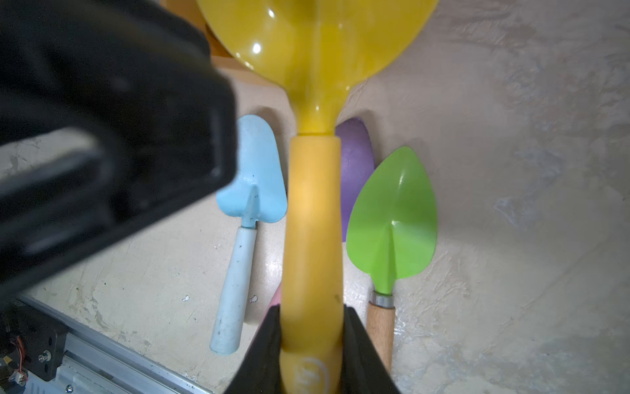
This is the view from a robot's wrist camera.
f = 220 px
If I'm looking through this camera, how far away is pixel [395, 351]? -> Depth: 0.198 metres.
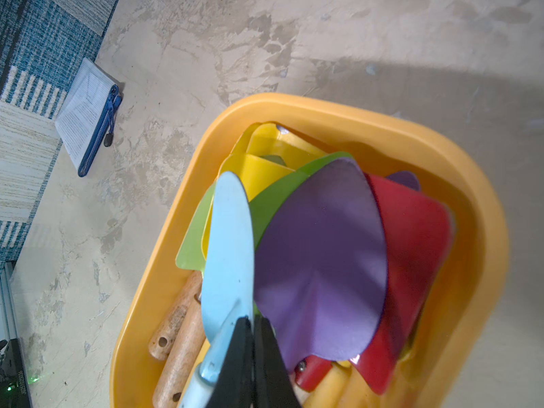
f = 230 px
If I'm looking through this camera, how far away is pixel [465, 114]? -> Depth: 0.153 metres.
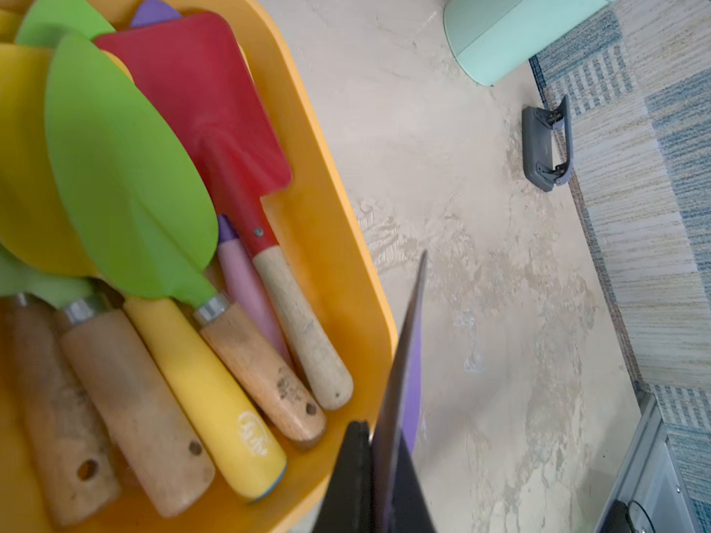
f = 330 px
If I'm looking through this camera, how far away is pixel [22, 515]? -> Depth: 0.120 metres.
